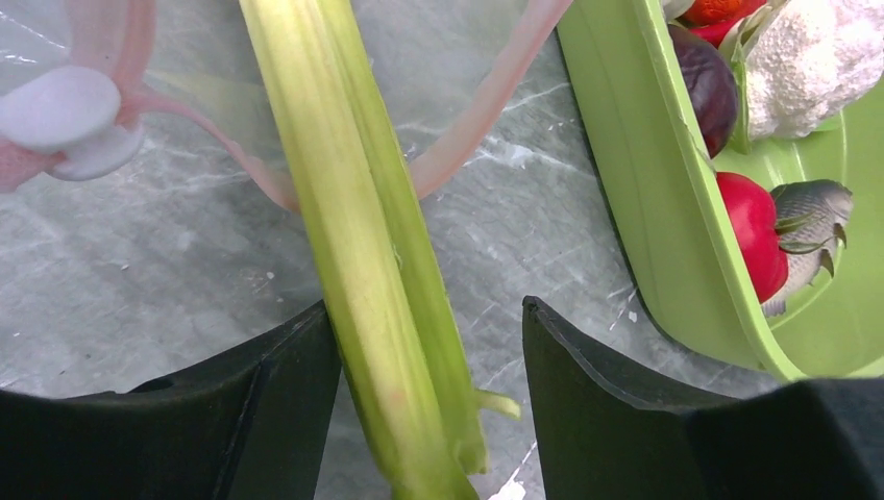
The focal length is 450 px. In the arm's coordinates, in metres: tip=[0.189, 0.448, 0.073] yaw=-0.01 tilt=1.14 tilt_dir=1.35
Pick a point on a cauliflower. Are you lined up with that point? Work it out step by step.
Cauliflower: at (814, 44)
Going straight down, the gripper lands at: (432, 304)
Gap right in the image ≈ 0.236 m
Gap up in the image ≈ 0.161 m
Image right, in the arm's axes = (cos(yaw), sin(yaw)) = (cos(-0.01), sin(-0.01)) = (1.000, -0.010)
Image up, in the arm's axes = (-sin(yaw), cos(yaw)) = (0.010, 1.000)
Move = gap right × image right + gap up × image up = 0.236 × (1.000, -0.010) + 0.161 × (0.010, 1.000) = (0.238, 0.159) m
Goal = tip + move = (0.189, 0.448) + (0.238, 0.159) = (0.427, 0.607) m
Length of the move = √(0.238² + 0.159²) = 0.286 m
Lined up (within 0.02 m)? 0.286 ≥ 0.02, so no
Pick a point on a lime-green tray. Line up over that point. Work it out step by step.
Lime-green tray: at (820, 341)
Going straight down, the gripper lands at: (432, 304)
Gap right in the image ≈ 0.263 m
Gap up in the image ≈ -0.010 m
Image right, in the arm's axes = (cos(yaw), sin(yaw)) = (cos(-0.01), sin(-0.01)) = (1.000, -0.010)
Image up, in the arm's axes = (-sin(yaw), cos(yaw)) = (0.010, 1.000)
Move = gap right × image right + gap up × image up = 0.263 × (1.000, -0.010) + (-0.010) × (0.010, 1.000) = (0.263, -0.013) m
Goal = tip + move = (0.189, 0.448) + (0.263, -0.013) = (0.452, 0.435) m
Length of the move = √(0.263² + (-0.013)²) = 0.263 m
Lined up before the move (within 0.02 m)? 0.263 ≥ 0.02, so no
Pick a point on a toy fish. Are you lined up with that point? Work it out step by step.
Toy fish: at (814, 202)
Going straight down, the gripper lands at: (432, 304)
Gap right in the image ≈ 0.311 m
Gap up in the image ≈ 0.089 m
Image right, in the arm's axes = (cos(yaw), sin(yaw)) = (cos(-0.01), sin(-0.01)) = (1.000, -0.010)
Image up, in the arm's axes = (-sin(yaw), cos(yaw)) = (0.010, 1.000)
Move = gap right × image right + gap up × image up = 0.311 × (1.000, -0.010) + 0.089 × (0.010, 1.000) = (0.312, 0.086) m
Goal = tip + move = (0.189, 0.448) + (0.312, 0.086) = (0.501, 0.534) m
Length of the move = √(0.312² + 0.086²) = 0.324 m
Lined up (within 0.02 m)? 0.324 ≥ 0.02, so no
